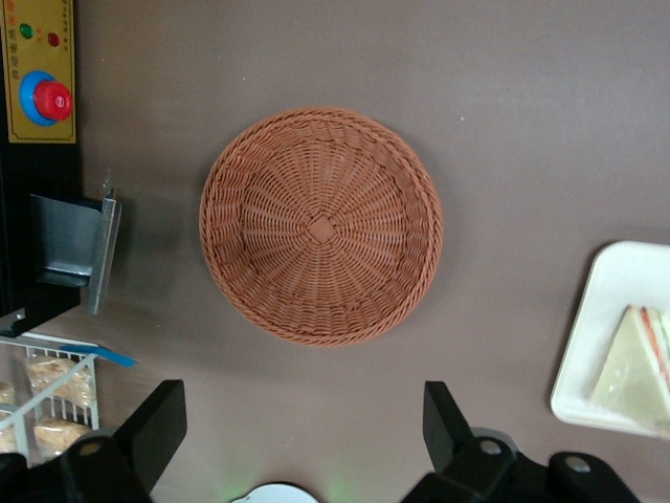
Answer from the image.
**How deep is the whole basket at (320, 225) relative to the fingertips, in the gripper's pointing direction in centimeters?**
36.9 centimetres

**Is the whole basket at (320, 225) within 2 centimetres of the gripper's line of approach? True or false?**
False

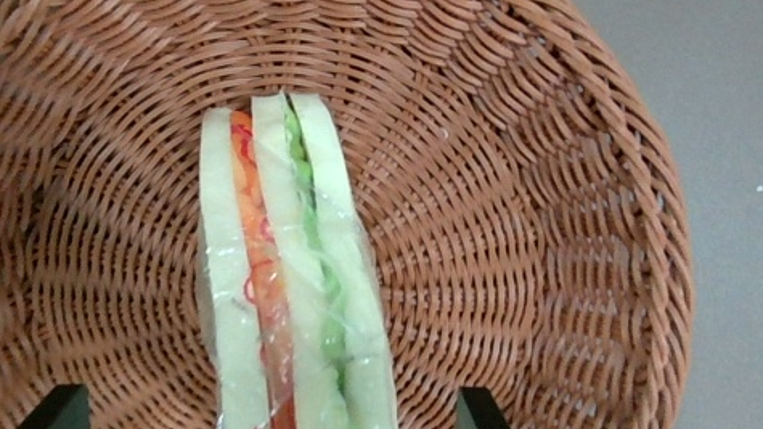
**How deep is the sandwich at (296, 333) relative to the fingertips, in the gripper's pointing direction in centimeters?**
1.8 centimetres

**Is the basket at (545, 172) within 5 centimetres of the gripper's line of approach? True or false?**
False

